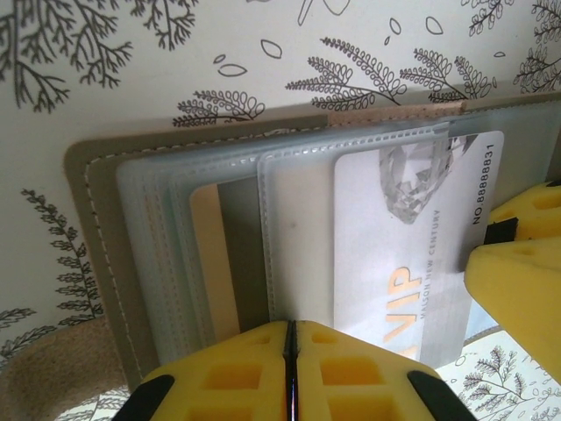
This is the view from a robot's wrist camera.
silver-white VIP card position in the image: x=412, y=254
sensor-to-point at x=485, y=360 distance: 16.9 centimeters
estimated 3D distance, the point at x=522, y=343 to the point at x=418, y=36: 8.7 centimeters
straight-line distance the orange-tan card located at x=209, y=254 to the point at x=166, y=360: 3.1 centimeters
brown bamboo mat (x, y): Brown bamboo mat not visible
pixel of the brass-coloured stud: Brass-coloured stud not visible
